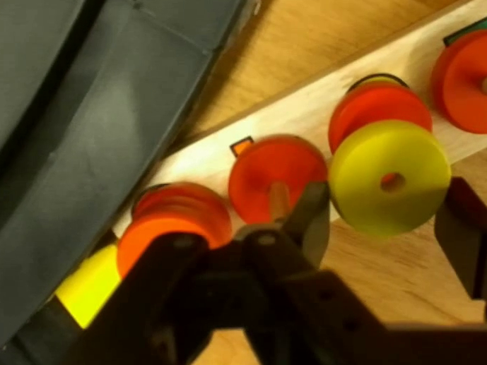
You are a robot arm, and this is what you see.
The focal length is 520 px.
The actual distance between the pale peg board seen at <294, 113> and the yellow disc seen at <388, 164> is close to 0.05m.
